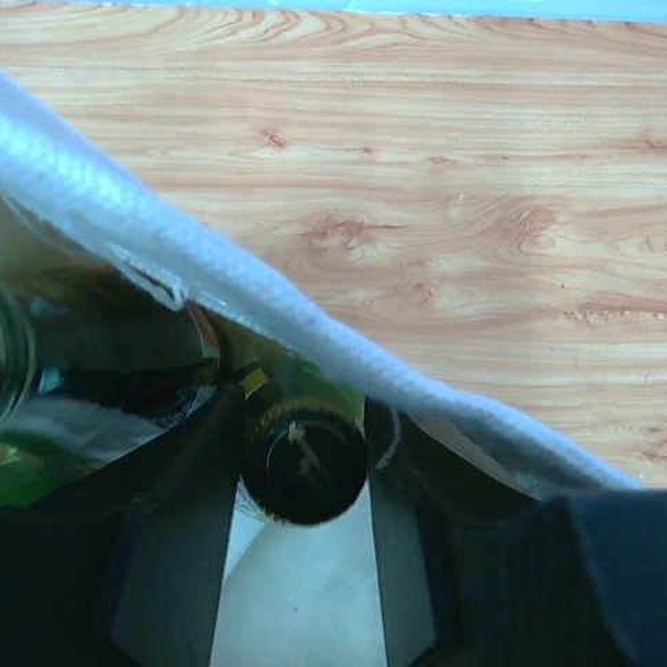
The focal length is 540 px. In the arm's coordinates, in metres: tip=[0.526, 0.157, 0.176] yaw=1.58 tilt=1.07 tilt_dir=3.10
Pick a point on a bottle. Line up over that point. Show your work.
Bottle: pixel (303, 470)
Going straight down, the gripper lands at: (303, 400)
Error right in the picture ≈ 0.000 m
Error up in the picture ≈ -0.017 m
Picture right, in the arm's axes = (cos(yaw), sin(yaw)) = (cos(1.58), sin(1.58)) = (-0.009, 1.000)
Picture up, in the arm's axes = (-sin(yaw), cos(yaw)) = (-1.000, -0.009)
Move = error right · picture right + error up · picture up = 0.000 · (-0.009, 1.000) + (-0.017) · (-1.000, -0.009) = (0.017, 0.000) m
Goal = tip + move = (0.526, 0.157) + (0.017, 0.000) = (0.543, 0.157) m
Length of the move = √(0.017² + 0.000²) = 0.017 m
Lined up before moving (within 0.02 m)? 0.017 < 0.02, so yes
